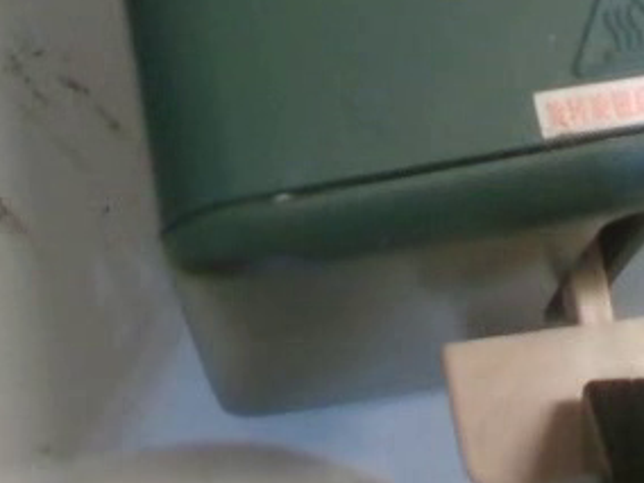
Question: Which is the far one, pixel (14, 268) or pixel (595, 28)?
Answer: pixel (14, 268)

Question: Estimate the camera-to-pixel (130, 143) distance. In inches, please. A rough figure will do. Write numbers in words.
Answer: thirteen inches

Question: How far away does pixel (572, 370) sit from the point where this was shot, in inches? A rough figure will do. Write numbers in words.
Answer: eight inches

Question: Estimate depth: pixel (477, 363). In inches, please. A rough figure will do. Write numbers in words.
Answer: eight inches

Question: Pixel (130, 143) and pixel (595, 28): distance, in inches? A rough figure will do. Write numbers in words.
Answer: seven inches

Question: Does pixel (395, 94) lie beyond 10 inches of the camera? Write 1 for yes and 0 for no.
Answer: 0

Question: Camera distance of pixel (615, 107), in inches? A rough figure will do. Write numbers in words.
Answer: seven inches

